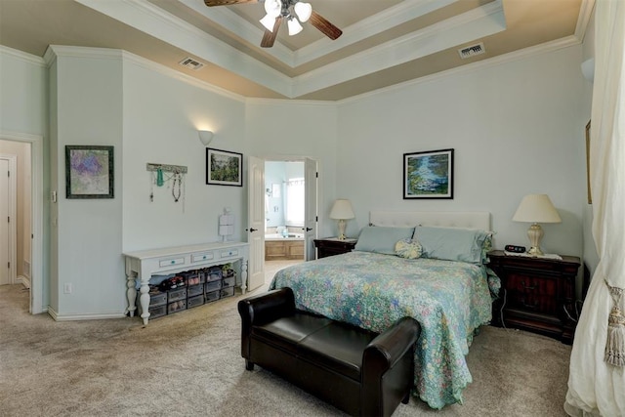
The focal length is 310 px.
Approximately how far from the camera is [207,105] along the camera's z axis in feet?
14.6

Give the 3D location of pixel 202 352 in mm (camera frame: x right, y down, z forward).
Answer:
(-978, 1279, 2730)

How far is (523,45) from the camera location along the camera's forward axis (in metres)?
3.35

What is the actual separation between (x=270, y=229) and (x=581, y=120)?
664 cm

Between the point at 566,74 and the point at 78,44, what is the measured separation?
526 cm

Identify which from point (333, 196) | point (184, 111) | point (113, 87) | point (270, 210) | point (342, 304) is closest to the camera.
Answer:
point (342, 304)

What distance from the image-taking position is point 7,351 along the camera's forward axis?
2705 millimetres

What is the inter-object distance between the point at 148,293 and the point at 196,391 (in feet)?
5.38

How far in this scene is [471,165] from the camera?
386 centimetres

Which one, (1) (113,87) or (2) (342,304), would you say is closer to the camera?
(2) (342,304)

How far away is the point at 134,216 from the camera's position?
3658 mm

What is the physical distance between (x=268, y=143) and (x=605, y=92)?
4116mm

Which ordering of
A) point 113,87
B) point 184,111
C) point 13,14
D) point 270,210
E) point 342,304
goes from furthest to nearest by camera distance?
point 270,210, point 184,111, point 113,87, point 13,14, point 342,304

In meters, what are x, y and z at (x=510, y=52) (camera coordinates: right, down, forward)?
(2.26, -1.79, 3.50)

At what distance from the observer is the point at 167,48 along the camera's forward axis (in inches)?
134

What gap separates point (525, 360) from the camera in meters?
2.55

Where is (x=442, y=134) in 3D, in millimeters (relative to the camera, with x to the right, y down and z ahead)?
(1737, -989, 4086)

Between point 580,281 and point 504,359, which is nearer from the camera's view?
point 504,359

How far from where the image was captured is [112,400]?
2.05 meters

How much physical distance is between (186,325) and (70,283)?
1428 mm

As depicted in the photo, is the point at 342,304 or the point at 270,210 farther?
the point at 270,210

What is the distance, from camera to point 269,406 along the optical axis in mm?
1994

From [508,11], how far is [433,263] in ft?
8.00
